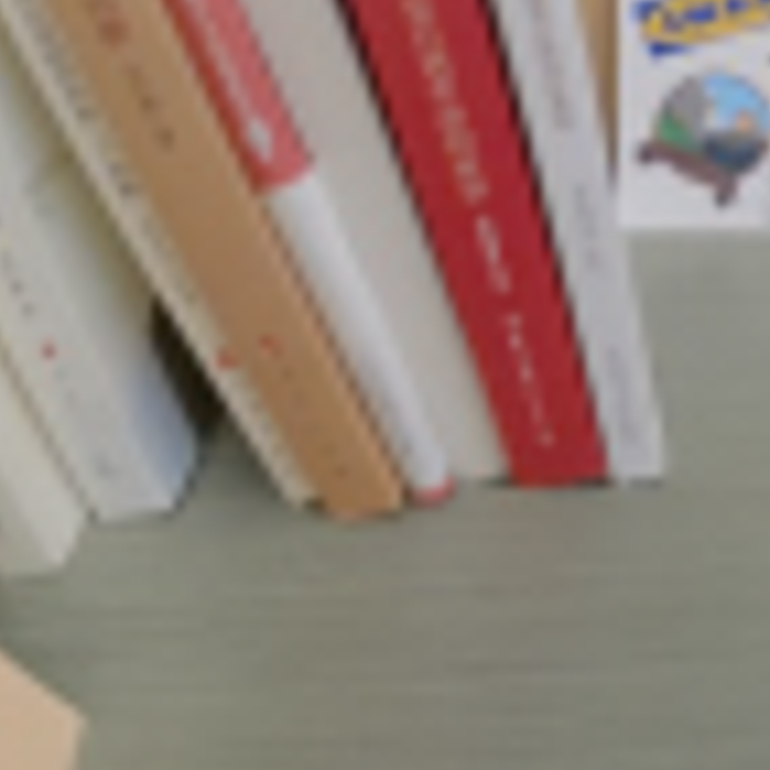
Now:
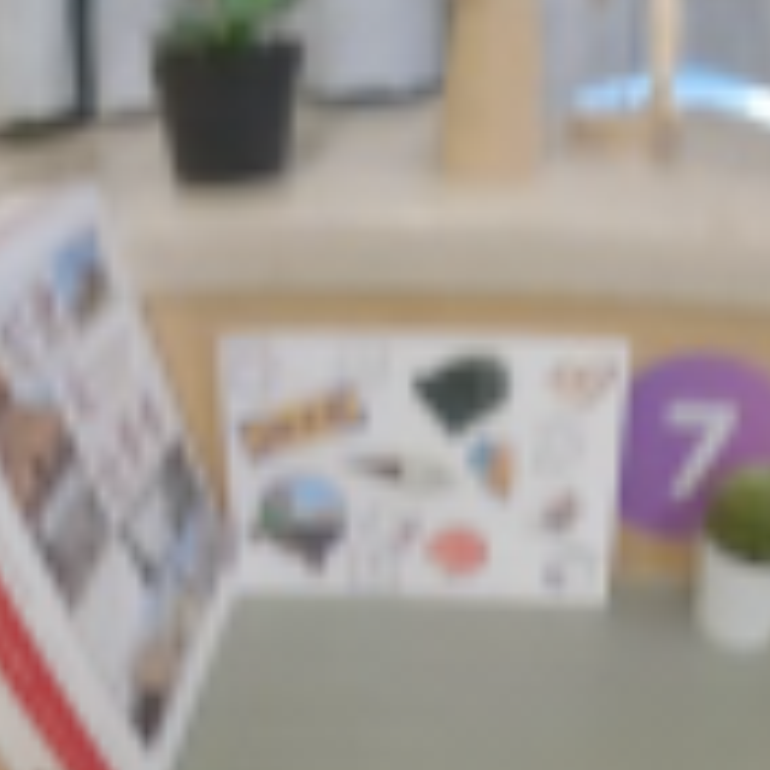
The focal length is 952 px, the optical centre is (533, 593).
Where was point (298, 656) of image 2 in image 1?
[744, 299]
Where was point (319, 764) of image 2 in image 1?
out of view
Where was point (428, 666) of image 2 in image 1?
out of view
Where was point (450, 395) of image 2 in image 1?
out of view
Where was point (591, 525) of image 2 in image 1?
out of view
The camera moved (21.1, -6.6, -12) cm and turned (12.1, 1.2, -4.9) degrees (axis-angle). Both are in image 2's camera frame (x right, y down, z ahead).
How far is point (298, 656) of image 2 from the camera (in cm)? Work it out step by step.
Same point in image 1: (744, 299)
Lens distortion: too large to triangulate
Depth: about 50.2 cm
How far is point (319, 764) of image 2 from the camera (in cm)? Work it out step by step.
Same point in image 1: out of view, so can't triangulate
Depth: about 44.4 cm
